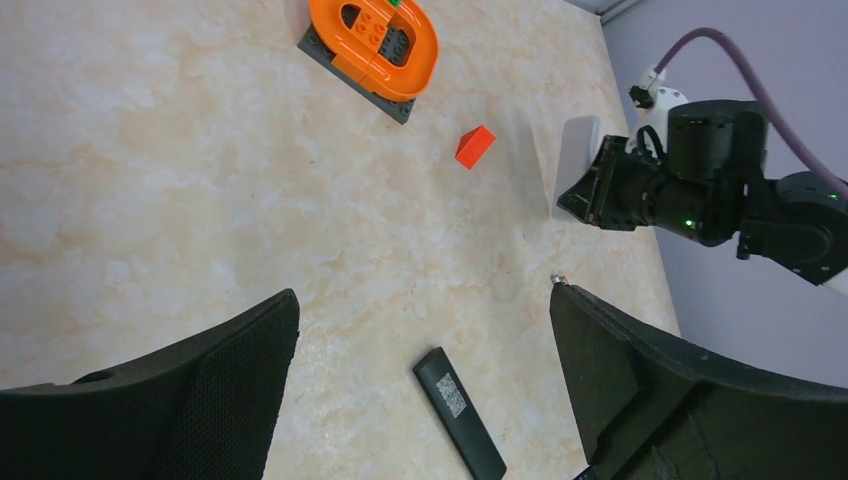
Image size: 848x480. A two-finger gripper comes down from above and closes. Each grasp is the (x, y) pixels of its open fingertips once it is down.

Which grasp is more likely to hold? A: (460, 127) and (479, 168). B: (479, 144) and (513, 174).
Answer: A

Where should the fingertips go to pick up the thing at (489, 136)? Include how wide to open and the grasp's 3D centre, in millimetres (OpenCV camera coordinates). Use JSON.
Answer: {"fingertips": [[455, 137], [483, 160]], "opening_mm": 46, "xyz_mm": [46, -107, 511]}

